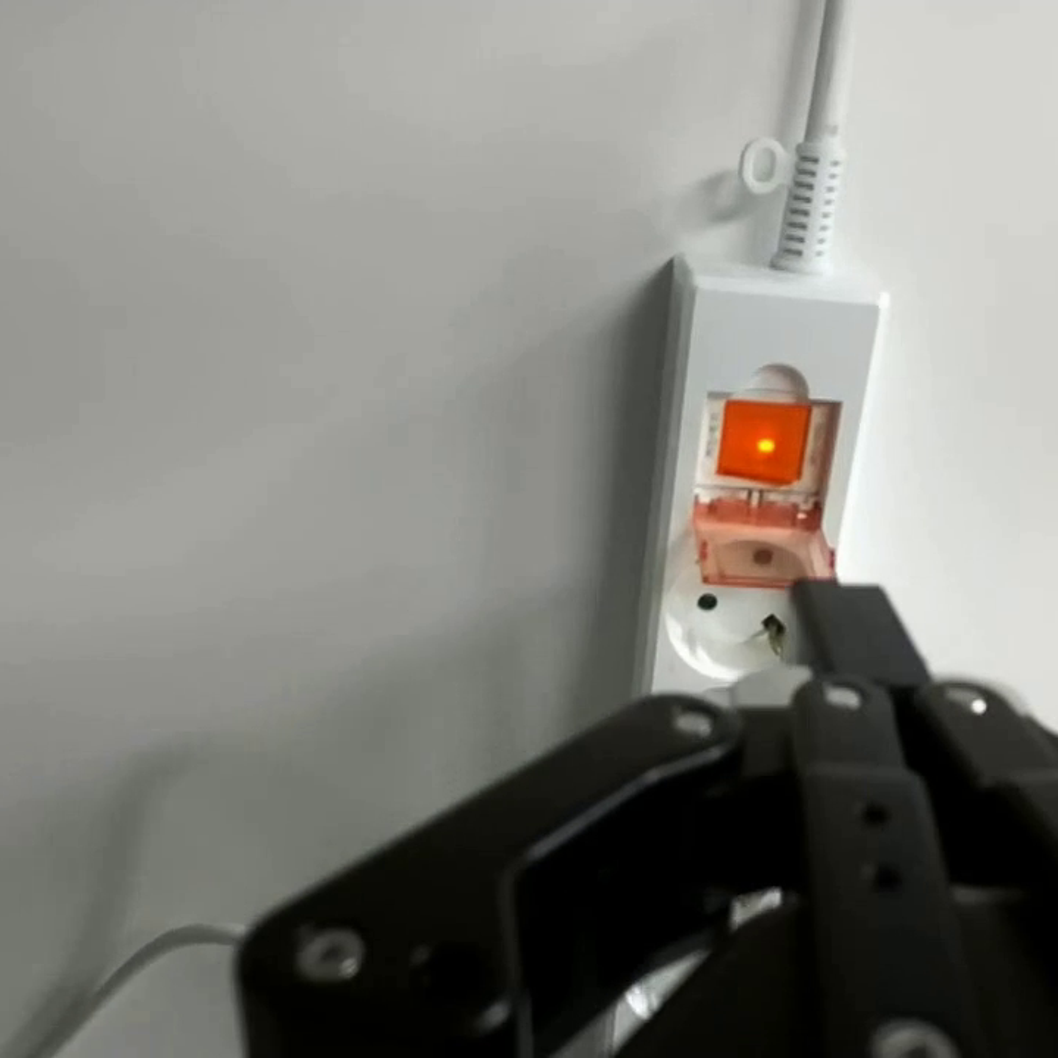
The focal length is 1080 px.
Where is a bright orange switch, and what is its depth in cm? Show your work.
Position in the image: (764, 428)
Edge pixels: (721, 436), (806, 446)
Apparent size = √((806 - 721)² + (446 - 436)²) = 86 px
Real size ≈ 2.1 cm
Distance from the camera = focal length × real size / apparent size = 1080 × 2.1 / 86 = 26.4 cm
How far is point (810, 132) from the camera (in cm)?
25.3
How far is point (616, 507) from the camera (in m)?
0.31
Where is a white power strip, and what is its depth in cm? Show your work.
Position in the image: (770, 328)
Edge pixels: (655, 473), (843, 491)
Apparent size = √((843 - 655)² + (491 - 473)²) = 189 px
Real size ≈ 4.7 cm
Distance from the camera = focal length × real size / apparent size = 1080 × 4.7 / 189 = 26.9 cm
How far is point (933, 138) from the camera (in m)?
0.27
